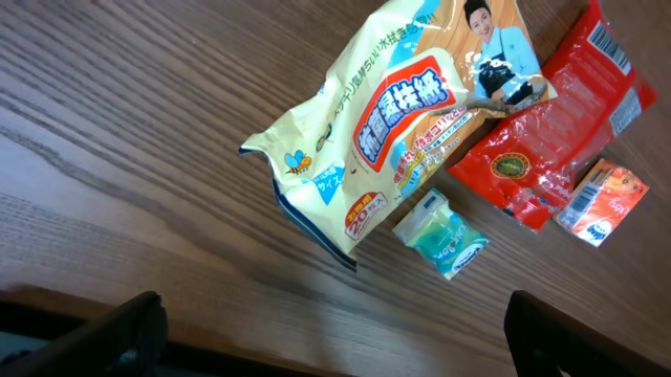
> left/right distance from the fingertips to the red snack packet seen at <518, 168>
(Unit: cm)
Around 14.7 centimetres right.
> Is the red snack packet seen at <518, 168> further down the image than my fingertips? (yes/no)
No.
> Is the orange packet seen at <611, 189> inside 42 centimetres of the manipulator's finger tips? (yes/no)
yes
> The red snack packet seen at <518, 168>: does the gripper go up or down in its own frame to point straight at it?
It's down in the gripper's frame.
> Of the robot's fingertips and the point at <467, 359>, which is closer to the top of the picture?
The robot's fingertips are closer to the top edge than the point at <467, 359>.
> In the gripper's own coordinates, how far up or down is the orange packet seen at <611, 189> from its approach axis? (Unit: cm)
Go 6.4 centimetres down.
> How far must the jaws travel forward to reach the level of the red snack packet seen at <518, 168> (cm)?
Around 18.2 centimetres to go.
